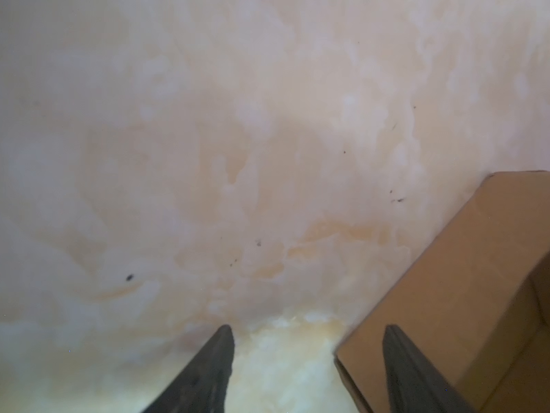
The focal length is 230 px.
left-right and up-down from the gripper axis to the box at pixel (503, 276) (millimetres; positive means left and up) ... (-91, 12)
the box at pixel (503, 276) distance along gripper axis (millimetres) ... 20
